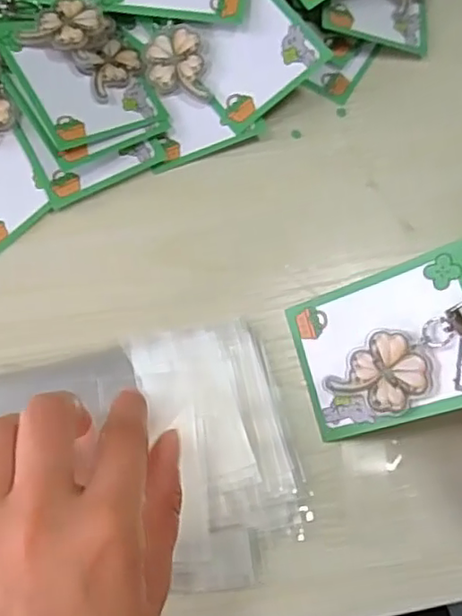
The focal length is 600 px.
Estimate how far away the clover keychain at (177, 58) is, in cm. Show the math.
Edges: (175, 25), (175, 91)
True size ≈ 3.6 cm
Size in pixels = 91 - 25 = 66 px
Depth = focal length * true size / size in pixels = 600 * 3.6 / 66 = 32.7 cm
